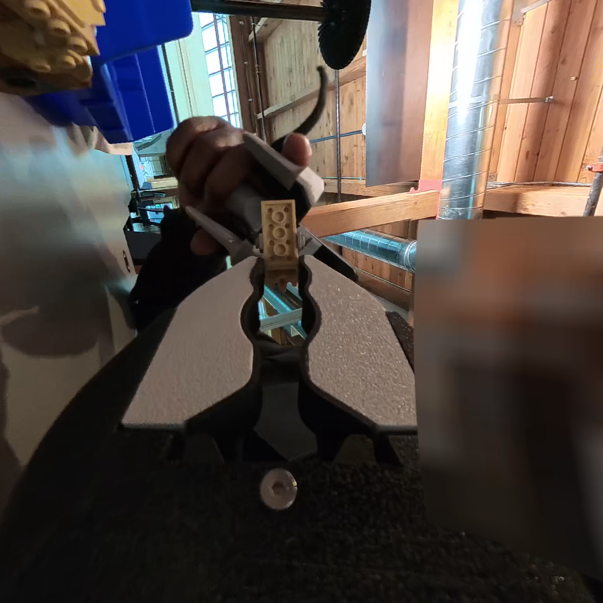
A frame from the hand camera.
Operator: Which sits closer to the camera, the surface at (140, 128) or the surface at (350, 185), in this frame? Use a full sentence.
Robot: In the depth comparison of the surface at (140, 128) and the surface at (350, 185), the closer one is the surface at (140, 128).
Operator: Distance to the surface at (172, 1) exceeds distance to the surface at (39, 331) by how much? Use a full sentence.
Robot: How much farther the surface at (172, 1) is than the surface at (39, 331) from the camera: 0.028 meters.
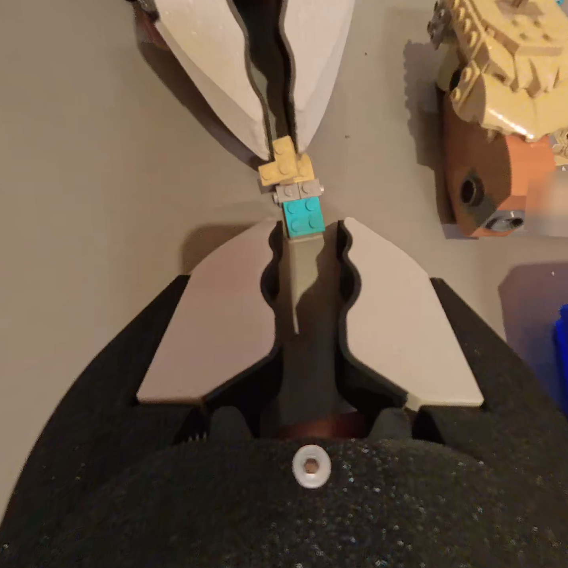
Operator: Which sits closer to the camera, the surface at (331, 310) or the surface at (193, 71), in this frame? Use a full sentence.
Robot: In the depth comparison of the surface at (331, 310) and the surface at (193, 71), the closer one is the surface at (193, 71).
Operator: Distance to the surface at (374, 196) exceeds distance to the surface at (365, 389) by how much? Use a full sentence.
Robot: How much farther the surface at (374, 196) is than the surface at (365, 389) from the camera: 0.074 meters.
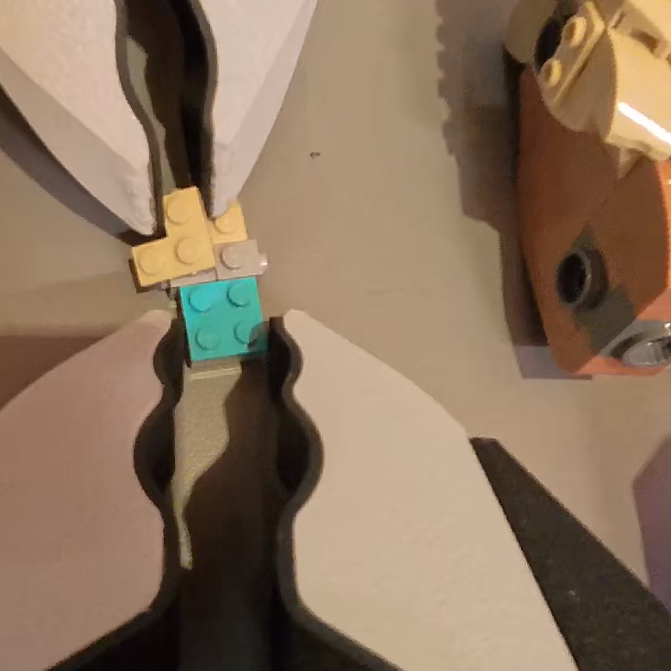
Operator: Which sits closer to the camera, the surface at (122, 450) or the surface at (655, 338), in this frame? Use a full sentence.
Robot: In the depth comparison of the surface at (122, 450) and the surface at (655, 338), the closer one is the surface at (122, 450).
Operator: Distance to the surface at (404, 113) exceeds distance to the surface at (324, 645) by how much? Use a full sentence.
Robot: How much farther the surface at (404, 113) is than the surface at (324, 645) from the camera: 0.104 meters.
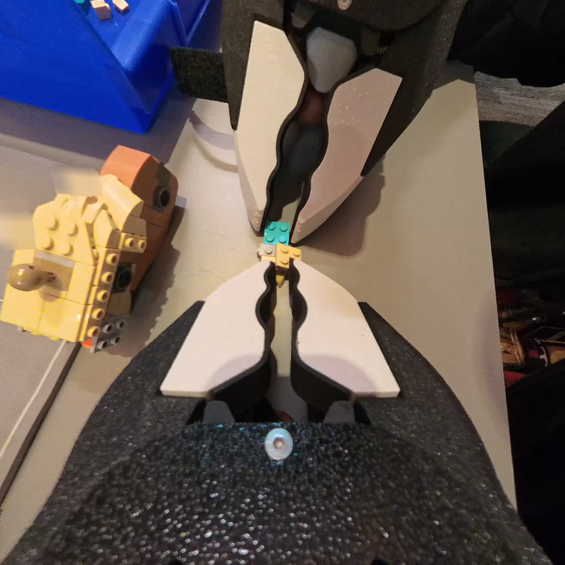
Operator: Which sits closer to the camera, the surface at (537, 156) or the surface at (272, 90), in this frame? Use a full sentence.
Robot: In the depth comparison of the surface at (537, 156) and the surface at (272, 90), the closer one is the surface at (272, 90).
